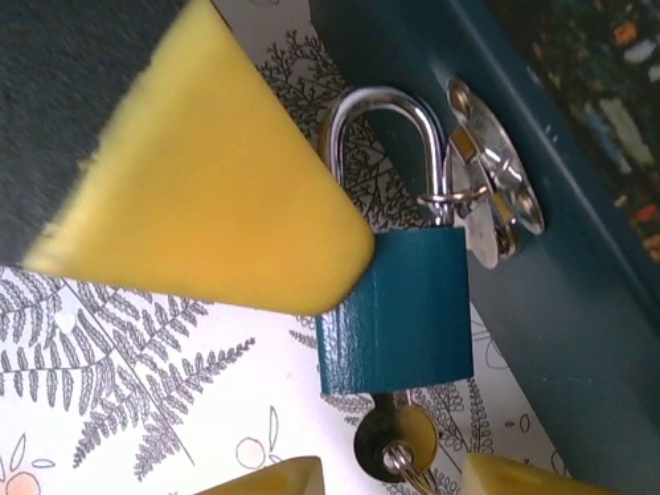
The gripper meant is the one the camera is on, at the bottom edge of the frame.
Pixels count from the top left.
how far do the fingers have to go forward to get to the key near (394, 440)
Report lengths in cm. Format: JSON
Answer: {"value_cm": 0.8}
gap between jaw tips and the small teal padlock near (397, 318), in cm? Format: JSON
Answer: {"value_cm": 3.1}
